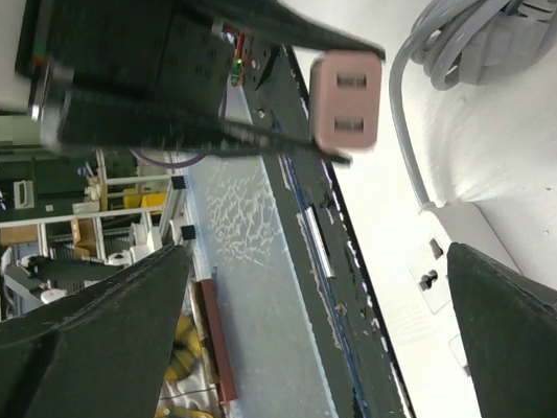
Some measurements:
- In this picture, how far from the camera is the point at (484, 382) (mm)? Just the number.
= 112
- i need the depth for the point at (334, 232)
(in mm) Just the number.
= 392
- Can you tell how far the point at (95, 21) is from the camera (mm)? Just the number.
= 164
- Which one is closer to the lens, the point at (100, 227) or the point at (385, 361), in this image?
= point at (385, 361)
- Compute the norm of the vector from the point at (250, 141) to the point at (334, 232). (in mm) Just the number.
= 217
- quick q: the point at (250, 141) farther from cam than the point at (361, 293)? (Y/N)
= N
- In three-dimensional space, how far apart are the point at (484, 382) and the point at (100, 227) (mm)? Just the number.
= 4197
